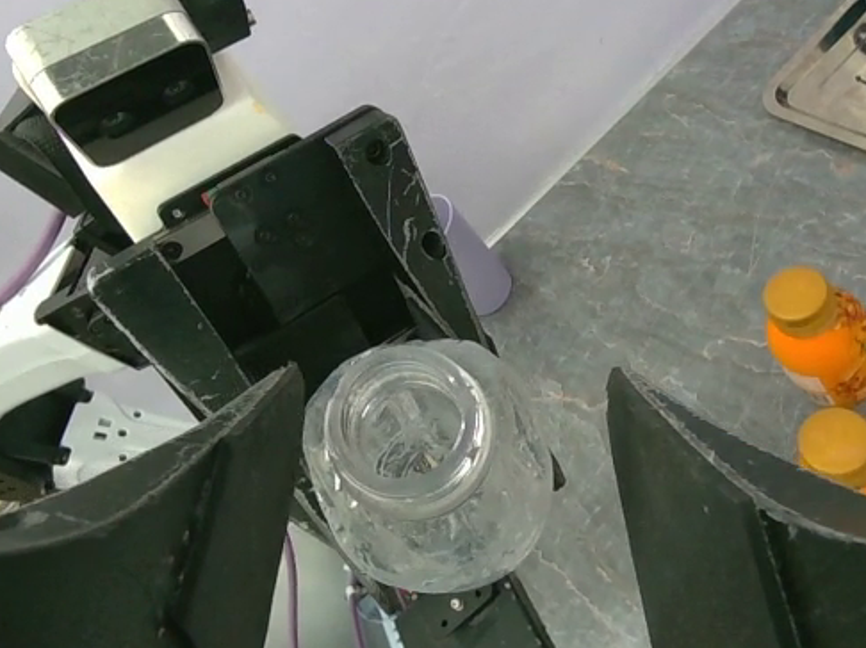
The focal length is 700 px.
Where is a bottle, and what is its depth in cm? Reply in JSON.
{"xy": [822, 335], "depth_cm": 43.6}
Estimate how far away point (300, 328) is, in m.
0.232
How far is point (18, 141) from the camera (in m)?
0.252
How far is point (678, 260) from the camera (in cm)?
64.9
